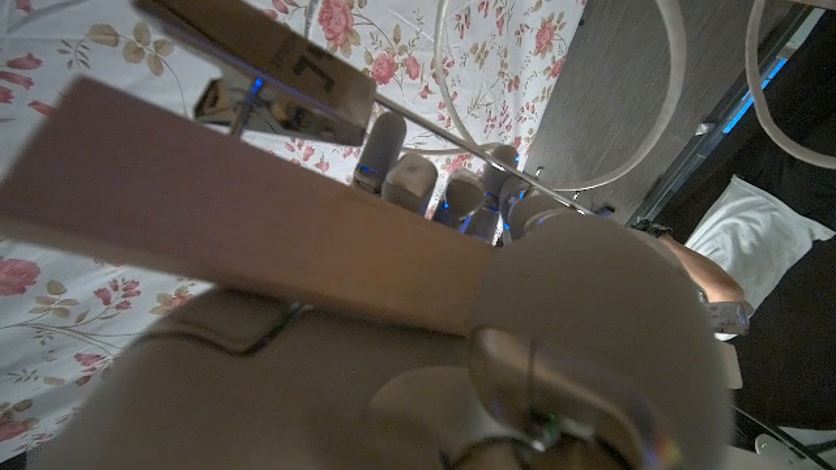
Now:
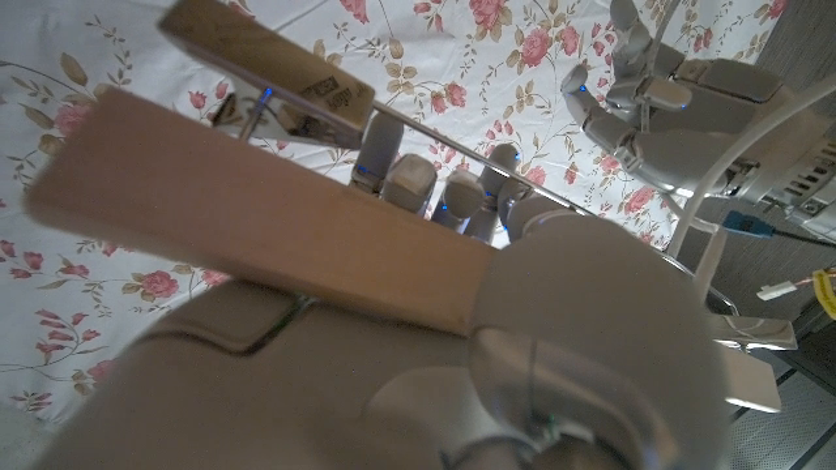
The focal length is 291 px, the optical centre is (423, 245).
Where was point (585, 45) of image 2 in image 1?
[426, 73]
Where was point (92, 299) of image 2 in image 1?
out of view
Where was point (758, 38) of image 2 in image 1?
[546, 89]
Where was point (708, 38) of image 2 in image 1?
[517, 83]
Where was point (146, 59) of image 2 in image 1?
out of view
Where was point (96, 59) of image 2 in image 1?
out of view
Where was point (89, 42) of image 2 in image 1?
out of view
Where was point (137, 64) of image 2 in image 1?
out of view
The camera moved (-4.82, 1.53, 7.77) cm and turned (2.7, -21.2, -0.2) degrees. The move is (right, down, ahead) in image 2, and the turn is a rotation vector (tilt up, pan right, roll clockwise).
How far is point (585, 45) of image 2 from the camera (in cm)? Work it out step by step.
In image 1: (426, 73)
Lens distortion: small, but non-square pixels can throw off triangulation
Depth: about 48.5 cm
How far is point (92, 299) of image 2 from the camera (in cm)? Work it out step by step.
In image 1: out of view, so can't triangulate
Depth: about 42.9 cm
